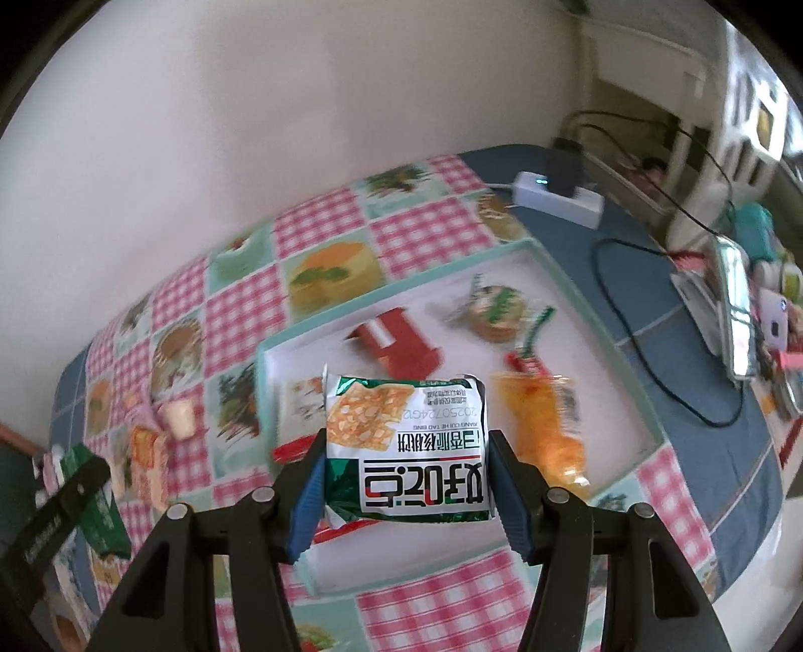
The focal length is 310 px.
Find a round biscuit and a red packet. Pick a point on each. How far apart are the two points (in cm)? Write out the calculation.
Round biscuit: at (497, 306), depth ≈ 25.0 cm
Red packet: at (397, 341), depth ≈ 24.5 cm
Difference across the image ≈ 8.9 cm
Depth difference = 25.0 - 24.5 = 0.5 cm
Straight-line distance = √(difference across the image² + depth difference²) = √(8.9² + 0.5²) = 8.9 cm
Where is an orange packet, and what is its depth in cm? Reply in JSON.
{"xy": [547, 427], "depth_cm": 17.0}
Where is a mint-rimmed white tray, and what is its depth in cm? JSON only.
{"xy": [402, 286], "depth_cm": 27.6}
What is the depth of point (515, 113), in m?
0.372
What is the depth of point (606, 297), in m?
0.261
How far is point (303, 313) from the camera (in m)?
0.313
